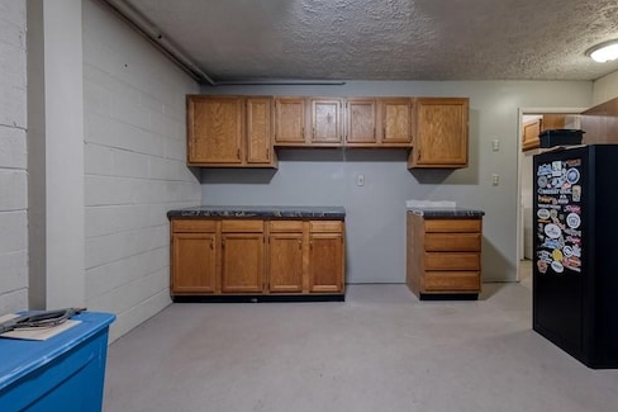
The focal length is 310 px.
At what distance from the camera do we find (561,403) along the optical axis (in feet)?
4.96

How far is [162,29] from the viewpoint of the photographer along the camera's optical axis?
2.80 m

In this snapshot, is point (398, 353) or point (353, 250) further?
point (353, 250)

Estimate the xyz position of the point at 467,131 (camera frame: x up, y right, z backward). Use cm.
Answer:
(87, 186, -335)

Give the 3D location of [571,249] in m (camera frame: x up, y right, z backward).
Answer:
(-0.30, 1.83, -1.93)

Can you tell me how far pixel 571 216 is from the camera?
6.28 feet

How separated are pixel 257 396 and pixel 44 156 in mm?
1742

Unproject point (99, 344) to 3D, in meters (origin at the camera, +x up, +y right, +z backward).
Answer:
(-0.68, -1.01, -1.66)

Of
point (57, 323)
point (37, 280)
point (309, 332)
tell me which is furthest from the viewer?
point (309, 332)

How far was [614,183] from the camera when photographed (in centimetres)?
176

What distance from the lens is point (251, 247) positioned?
330 centimetres

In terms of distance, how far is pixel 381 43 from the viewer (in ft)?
9.24

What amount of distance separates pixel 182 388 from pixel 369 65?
3.29 meters

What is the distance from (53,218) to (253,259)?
1719 mm

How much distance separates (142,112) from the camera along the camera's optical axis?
2.86 metres

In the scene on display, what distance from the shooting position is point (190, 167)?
12.5ft

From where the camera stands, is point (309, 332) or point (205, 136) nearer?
point (309, 332)

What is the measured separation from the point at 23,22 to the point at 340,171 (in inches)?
113

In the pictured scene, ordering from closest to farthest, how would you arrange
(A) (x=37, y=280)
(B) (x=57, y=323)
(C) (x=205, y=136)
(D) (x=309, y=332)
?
(B) (x=57, y=323), (A) (x=37, y=280), (D) (x=309, y=332), (C) (x=205, y=136)

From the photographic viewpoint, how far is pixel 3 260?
5.64ft

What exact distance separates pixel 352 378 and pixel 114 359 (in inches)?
63.3

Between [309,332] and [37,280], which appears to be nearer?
[37,280]

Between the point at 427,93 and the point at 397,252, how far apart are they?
6.74 feet
